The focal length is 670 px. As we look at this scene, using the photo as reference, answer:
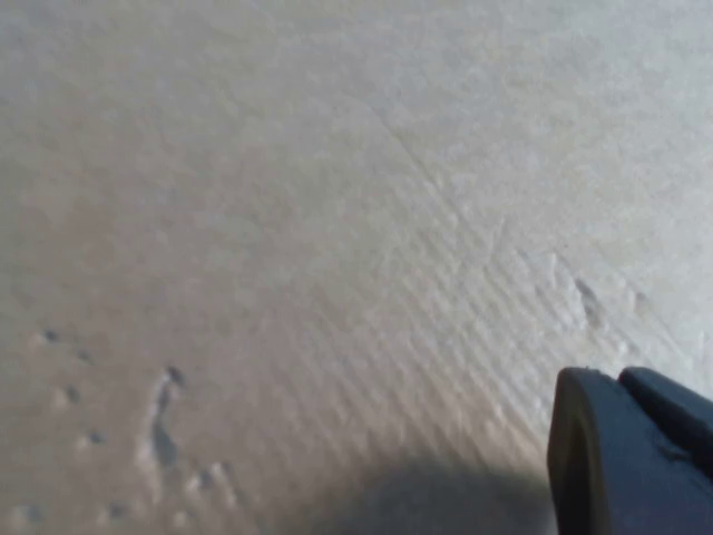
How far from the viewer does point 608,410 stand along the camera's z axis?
9.3 centimetres

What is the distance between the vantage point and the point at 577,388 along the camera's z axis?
0.10m

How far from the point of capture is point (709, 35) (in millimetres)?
211

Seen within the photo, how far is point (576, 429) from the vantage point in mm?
93

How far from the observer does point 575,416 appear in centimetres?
9.6

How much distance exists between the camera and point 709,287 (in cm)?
14.9

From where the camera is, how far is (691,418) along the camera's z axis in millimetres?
91

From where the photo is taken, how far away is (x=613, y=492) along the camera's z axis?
6.7 cm
